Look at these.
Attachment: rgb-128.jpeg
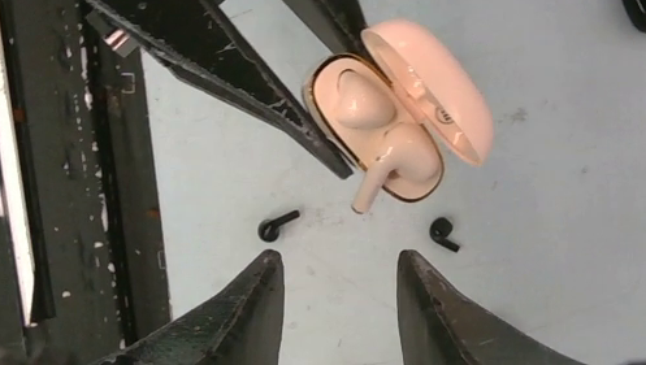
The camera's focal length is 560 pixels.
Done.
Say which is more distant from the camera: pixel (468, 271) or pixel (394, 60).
Pixel (468, 271) is farther.
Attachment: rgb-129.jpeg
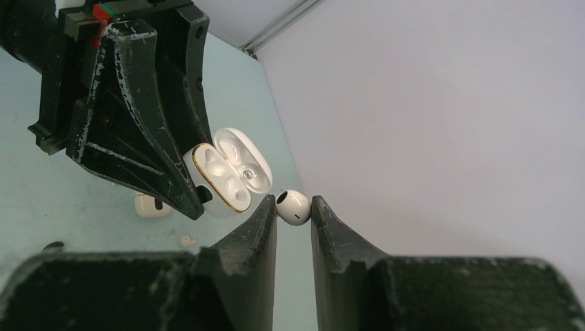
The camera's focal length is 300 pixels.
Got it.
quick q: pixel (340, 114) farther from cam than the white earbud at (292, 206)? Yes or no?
yes
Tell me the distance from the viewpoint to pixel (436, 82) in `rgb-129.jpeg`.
That's 68.0cm.
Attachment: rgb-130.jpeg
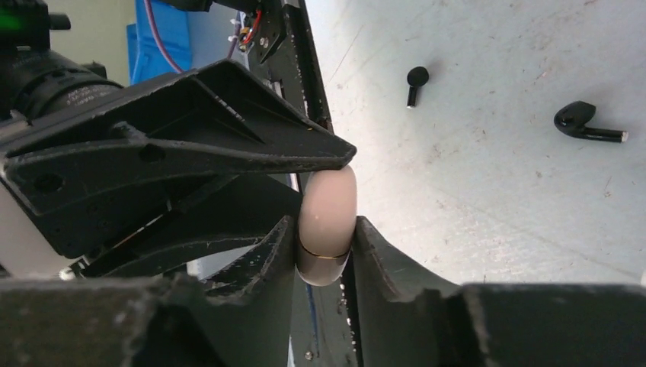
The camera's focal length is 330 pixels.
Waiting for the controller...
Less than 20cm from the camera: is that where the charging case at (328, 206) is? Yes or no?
yes
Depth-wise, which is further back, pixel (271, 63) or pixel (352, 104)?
Pixel (271, 63), it's more distant.
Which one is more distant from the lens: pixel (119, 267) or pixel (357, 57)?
Pixel (357, 57), I'd say.
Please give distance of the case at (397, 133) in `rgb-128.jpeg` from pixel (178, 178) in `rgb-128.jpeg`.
That's roughly 24.4cm.
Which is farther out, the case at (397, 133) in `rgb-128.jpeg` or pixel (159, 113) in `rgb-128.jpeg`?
My answer is pixel (159, 113) in `rgb-128.jpeg`.
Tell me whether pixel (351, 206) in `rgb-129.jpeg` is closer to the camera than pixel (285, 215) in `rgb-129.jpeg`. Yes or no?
no
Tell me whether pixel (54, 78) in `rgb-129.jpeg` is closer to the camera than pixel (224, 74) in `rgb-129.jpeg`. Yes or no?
yes
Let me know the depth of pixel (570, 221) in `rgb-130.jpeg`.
Close to 17.8cm.
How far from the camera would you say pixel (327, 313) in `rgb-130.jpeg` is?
I'd say 34.6cm.
